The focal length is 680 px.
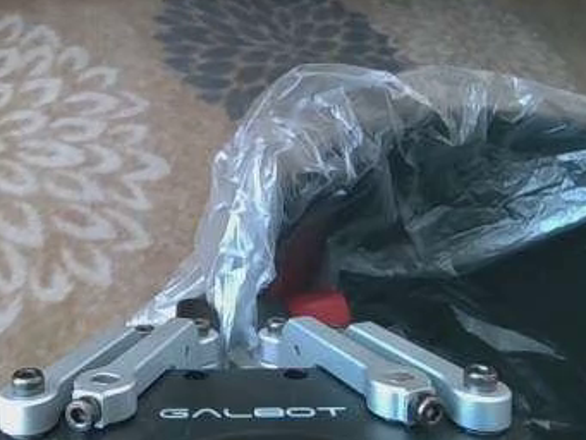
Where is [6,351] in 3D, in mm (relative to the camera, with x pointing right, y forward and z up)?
(-224, 513, -103)

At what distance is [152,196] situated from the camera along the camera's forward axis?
0.662m

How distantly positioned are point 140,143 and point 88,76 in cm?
11.2

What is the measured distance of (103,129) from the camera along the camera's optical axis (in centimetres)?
69.5

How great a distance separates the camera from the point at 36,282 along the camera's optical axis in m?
0.559

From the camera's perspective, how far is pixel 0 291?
0.541m

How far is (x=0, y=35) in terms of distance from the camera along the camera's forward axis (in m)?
0.725

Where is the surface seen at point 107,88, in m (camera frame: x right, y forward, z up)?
(-0.209, 0.734, 0.148)

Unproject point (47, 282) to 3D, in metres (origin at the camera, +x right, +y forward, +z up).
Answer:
(-0.210, 0.562, -0.054)

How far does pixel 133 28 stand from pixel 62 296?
40.2 cm

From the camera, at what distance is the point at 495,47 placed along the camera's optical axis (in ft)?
3.606

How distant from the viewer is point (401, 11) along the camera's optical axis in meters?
1.079

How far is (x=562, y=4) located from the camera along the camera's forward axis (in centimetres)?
129.3

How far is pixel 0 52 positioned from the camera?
710 millimetres
